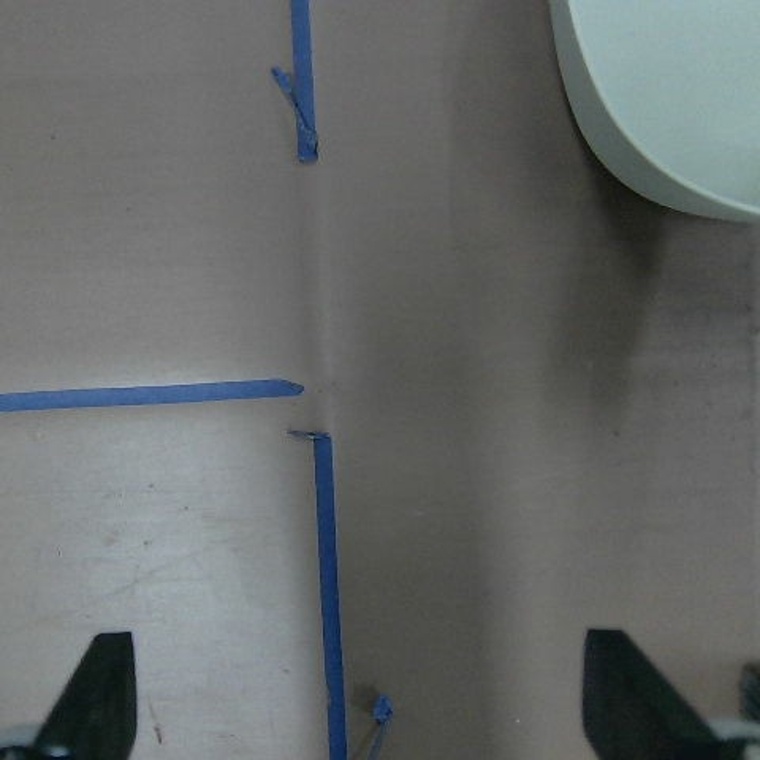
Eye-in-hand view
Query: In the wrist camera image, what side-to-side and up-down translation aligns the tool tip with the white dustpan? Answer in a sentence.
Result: The lateral and vertical move bringing the gripper in line with the white dustpan is 19.0 centimetres to the right and 18.6 centimetres up.
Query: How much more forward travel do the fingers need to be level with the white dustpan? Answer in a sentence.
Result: The remaining forward travel before the fingers are even with the white dustpan is 25.6 centimetres.
